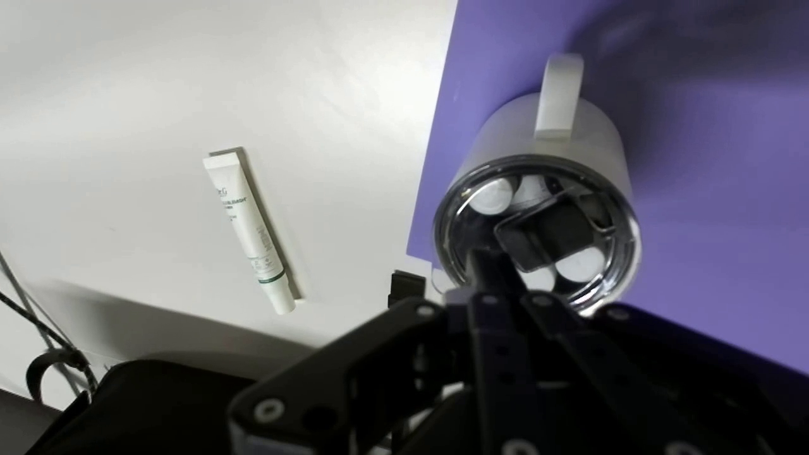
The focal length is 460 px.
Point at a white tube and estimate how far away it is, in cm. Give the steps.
Pixel: (223, 165)
Endpoints: (218, 155), (289, 311)
Size in pixels = sqrt((289 - 218)^2 + (311 - 155)^2) = 171 px
Actual size: about 14.2 cm
Distance = focal length * actual size / size in pixels = 460 * 14.2 / 171 = 38.2 cm
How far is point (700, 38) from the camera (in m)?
0.223
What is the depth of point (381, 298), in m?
0.382
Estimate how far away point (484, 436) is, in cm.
7.2
